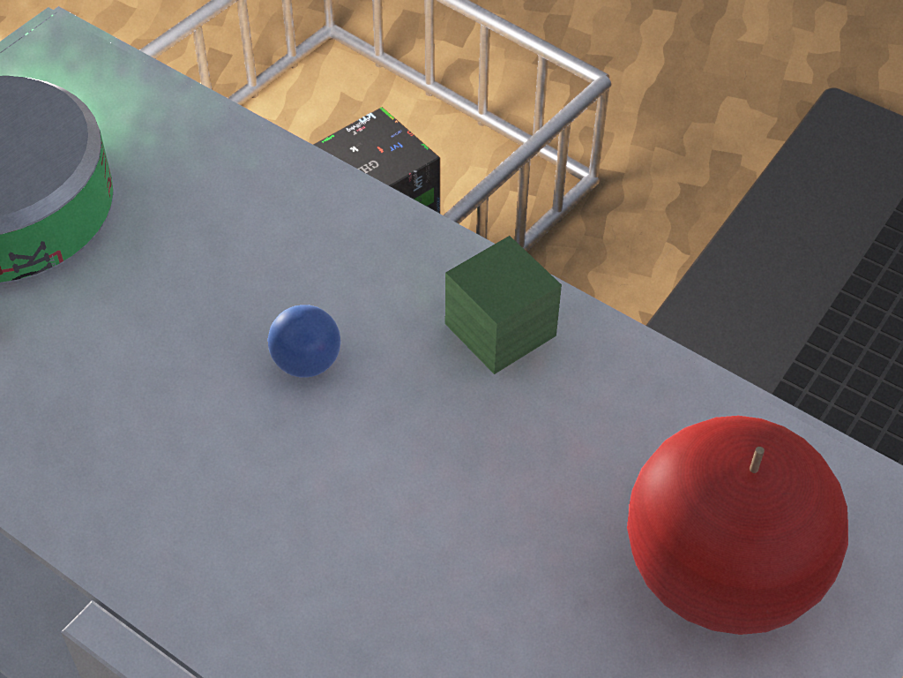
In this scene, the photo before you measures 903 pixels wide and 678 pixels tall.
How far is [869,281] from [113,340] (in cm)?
66.2

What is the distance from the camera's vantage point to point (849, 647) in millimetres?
458

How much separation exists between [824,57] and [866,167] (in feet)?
0.458

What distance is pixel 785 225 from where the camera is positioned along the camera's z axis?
1071 millimetres

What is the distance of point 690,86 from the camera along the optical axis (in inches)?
46.51

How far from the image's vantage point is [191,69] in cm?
118.9

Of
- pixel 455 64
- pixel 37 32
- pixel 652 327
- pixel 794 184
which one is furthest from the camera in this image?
pixel 455 64

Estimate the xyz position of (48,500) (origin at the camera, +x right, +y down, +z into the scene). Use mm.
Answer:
(-136, 55, 489)

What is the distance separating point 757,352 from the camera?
0.998 metres

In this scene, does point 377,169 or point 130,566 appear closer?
point 130,566

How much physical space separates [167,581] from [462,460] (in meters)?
0.107

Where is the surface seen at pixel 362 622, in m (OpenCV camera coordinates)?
(-0.028, 0.090, 0.462)

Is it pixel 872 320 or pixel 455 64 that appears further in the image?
pixel 455 64

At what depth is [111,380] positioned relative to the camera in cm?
52.0

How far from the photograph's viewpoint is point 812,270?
104.4 cm

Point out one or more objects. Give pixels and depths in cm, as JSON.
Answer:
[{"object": "cube", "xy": [502, 304], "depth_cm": 50.5}]

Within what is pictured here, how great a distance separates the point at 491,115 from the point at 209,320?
63.7cm

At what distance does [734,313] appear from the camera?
101.9cm
